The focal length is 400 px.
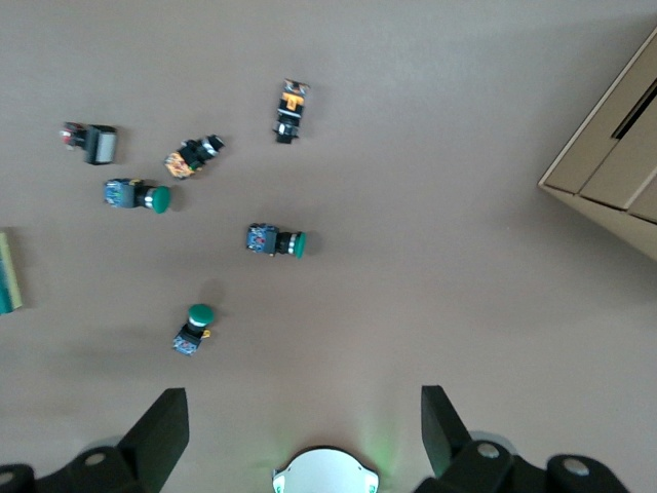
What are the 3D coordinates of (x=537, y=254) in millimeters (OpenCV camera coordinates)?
(299, 9, 573)

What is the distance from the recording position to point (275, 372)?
64.8cm

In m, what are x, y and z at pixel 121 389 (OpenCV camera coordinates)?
(-0.354, 0.240, 0.666)

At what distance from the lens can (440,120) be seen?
1.695ft

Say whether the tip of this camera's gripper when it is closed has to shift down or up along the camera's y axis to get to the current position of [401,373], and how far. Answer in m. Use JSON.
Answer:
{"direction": "down", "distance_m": 0.143}

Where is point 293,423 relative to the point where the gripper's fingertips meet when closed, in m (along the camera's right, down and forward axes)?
(-0.054, 0.242, 0.517)

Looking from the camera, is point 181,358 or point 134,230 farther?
point 181,358

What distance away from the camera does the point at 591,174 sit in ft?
1.475

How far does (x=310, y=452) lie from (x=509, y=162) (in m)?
0.569

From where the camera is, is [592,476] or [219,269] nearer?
[592,476]

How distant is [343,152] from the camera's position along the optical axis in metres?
0.532

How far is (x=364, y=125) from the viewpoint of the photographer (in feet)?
1.709

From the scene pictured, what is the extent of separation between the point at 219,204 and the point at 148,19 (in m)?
0.244

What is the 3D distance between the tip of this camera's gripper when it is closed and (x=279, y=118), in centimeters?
39.9

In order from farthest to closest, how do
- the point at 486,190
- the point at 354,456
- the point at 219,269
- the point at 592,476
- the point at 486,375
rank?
the point at 354,456 → the point at 486,375 → the point at 219,269 → the point at 486,190 → the point at 592,476

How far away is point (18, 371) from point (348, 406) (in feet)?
1.820

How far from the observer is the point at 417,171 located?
0.538 metres

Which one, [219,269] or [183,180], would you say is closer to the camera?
[183,180]

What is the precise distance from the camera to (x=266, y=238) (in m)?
0.544

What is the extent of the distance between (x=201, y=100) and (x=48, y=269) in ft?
1.162

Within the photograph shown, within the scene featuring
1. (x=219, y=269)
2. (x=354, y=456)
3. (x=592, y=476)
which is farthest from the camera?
(x=354, y=456)

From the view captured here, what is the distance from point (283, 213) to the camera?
0.561 meters

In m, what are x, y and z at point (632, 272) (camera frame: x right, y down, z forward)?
(0.444, 0.036, 0.579)

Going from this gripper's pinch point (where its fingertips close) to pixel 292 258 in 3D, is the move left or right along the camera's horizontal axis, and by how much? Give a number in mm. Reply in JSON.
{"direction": "left", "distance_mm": 46}

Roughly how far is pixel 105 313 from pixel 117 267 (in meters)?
0.085

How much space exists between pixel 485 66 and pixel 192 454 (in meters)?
0.775

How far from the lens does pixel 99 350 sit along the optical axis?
2.107 ft
